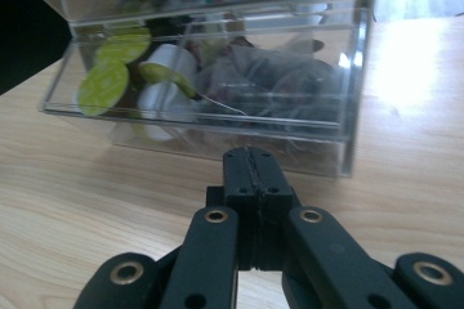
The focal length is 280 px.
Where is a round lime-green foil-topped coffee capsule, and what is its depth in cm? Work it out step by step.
Pixel: (101, 93)
Endpoints: (80, 111), (124, 66)
Span in the image = sqrt((124 - 80)**2 + (111 - 66)**2) = 63 px
Physical span ~ 5.3 cm
Distance from the camera = focal length * physical span / span in the image = 280 * 5.3 / 63 = 23.6 cm
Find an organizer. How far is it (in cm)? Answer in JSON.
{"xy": [193, 77], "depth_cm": 24.2}
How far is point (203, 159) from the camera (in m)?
0.279
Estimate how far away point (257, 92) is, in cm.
21.6
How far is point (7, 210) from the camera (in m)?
0.288
